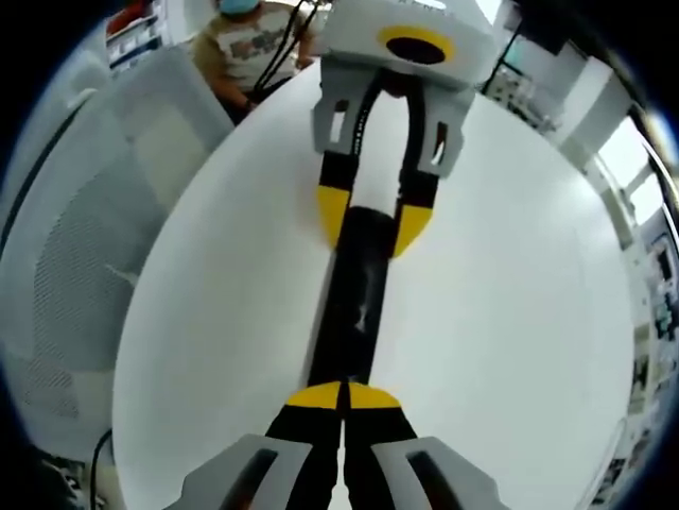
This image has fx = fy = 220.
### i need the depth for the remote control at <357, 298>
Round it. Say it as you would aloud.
Fourteen centimetres.

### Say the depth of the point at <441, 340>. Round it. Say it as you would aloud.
Sixteen centimetres.

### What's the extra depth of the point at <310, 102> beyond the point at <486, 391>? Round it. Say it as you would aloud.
Eleven centimetres.

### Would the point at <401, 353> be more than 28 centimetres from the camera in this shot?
No.

